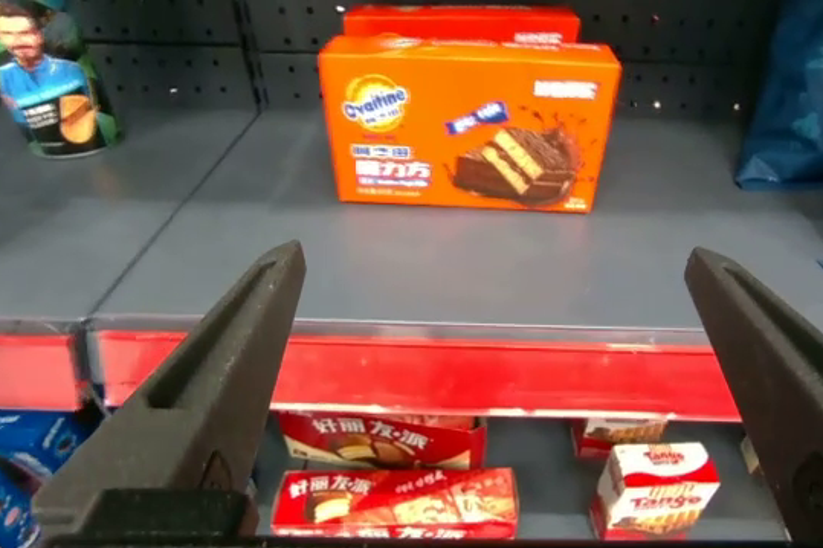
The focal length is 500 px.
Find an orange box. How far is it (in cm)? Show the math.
Location: (471, 121)
Edges: (328, 118), (608, 129)
Span in pixels = sqrt((608 - 328)**2 + (129 - 118)**2) = 280 px
Actual span ~ 18.8 cm
Depth = focal length * actual span / span in pixels = 500 * 18.8 / 280 = 33.6 cm
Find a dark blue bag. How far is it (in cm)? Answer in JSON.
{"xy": [803, 151], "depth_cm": 37.3}
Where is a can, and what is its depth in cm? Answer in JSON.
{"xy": [40, 69], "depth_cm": 36.4}
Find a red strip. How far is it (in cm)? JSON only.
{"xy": [416, 376], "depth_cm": 26.8}
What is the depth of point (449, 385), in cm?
27.0
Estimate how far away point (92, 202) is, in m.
0.355
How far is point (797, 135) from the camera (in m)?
0.372
